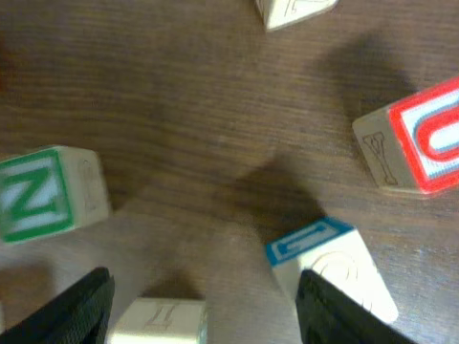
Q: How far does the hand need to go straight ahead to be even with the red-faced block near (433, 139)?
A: In the pointing direction, the distance still to close between the jaws and the red-faced block near (433, 139) is 22 millimetres.
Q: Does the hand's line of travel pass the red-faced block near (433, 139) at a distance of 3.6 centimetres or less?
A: no
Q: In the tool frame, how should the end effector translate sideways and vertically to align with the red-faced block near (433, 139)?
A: In the gripper frame, pointing the fingers straight at the red-faced block near (433, 139) calls for a shift of 74 millimetres to the right and 40 millimetres up.
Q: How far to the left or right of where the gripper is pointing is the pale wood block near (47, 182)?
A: To line the gripper up with the pale wood block near (47, 182), it needs to move 57 millimetres to the left.
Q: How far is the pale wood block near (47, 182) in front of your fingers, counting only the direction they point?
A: Only counting the approach direction, the pale wood block near (47, 182) is forward of the fingertip plane by 28 millimetres.
